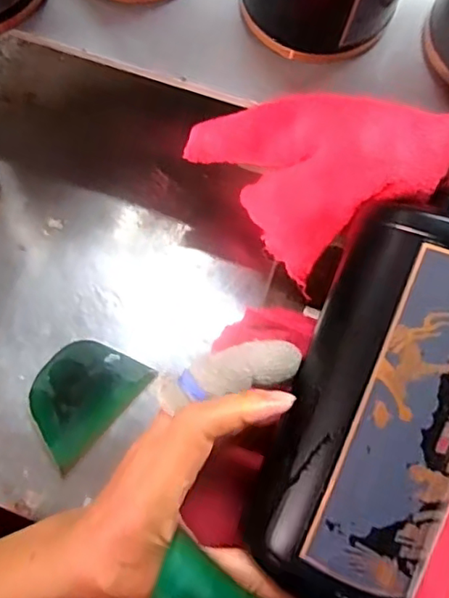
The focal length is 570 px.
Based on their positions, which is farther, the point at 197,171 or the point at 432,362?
the point at 197,171

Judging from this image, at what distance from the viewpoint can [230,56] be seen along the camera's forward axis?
29.9 centimetres

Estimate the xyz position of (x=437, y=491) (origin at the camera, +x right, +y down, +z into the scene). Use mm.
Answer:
(85, 76, 249)

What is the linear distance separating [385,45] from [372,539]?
23.6 centimetres

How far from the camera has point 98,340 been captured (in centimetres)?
37.2

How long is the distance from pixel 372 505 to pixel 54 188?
0.286 m

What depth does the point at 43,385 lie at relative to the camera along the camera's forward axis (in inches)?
14.07

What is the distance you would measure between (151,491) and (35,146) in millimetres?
267

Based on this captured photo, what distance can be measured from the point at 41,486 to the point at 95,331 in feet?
0.329

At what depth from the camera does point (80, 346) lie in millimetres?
363

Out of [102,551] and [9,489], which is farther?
[9,489]

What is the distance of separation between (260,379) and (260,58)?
0.166 metres

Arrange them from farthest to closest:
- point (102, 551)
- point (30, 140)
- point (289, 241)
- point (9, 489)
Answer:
point (30, 140) > point (9, 489) > point (289, 241) > point (102, 551)

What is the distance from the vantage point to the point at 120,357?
367mm

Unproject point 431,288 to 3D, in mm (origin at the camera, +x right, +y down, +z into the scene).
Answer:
(80, -6, 236)

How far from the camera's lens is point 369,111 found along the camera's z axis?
254 millimetres

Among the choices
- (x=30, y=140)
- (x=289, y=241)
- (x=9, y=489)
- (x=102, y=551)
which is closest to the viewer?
(x=102, y=551)

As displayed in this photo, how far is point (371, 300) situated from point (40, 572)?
0.690 ft

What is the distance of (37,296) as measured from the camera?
1.236 feet

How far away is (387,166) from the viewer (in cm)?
25.5

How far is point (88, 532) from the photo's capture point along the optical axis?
0.926 ft

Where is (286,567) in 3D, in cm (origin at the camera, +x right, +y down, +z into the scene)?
(2.5, 11.5, 26.4)
